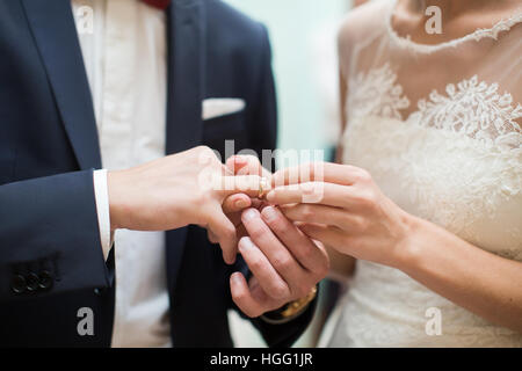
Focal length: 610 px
Please compute the straight-line distance between the white shirt cuff at (102, 209) and the white pocket square at (222, 107).
27.5 centimeters
Which object lies further away from the lens, the white pocket square or the white shirt cuff?
The white pocket square
